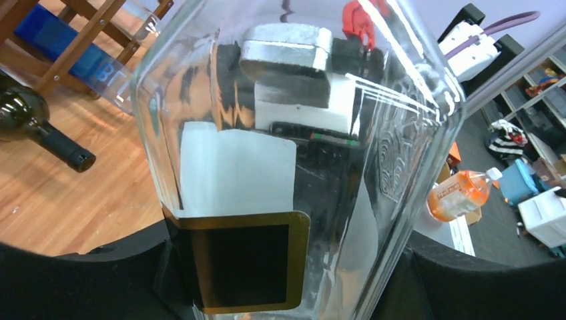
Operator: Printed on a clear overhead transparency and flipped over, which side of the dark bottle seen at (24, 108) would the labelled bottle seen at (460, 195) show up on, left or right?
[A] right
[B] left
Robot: [B]
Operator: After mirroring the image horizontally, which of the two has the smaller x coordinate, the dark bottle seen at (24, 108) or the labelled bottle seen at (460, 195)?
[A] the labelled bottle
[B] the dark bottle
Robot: [A]
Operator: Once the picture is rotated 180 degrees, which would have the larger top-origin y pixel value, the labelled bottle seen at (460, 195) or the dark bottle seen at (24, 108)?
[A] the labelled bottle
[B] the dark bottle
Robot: [B]
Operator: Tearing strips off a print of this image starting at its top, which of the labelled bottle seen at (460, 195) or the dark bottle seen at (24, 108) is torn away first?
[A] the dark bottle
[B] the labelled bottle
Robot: [A]
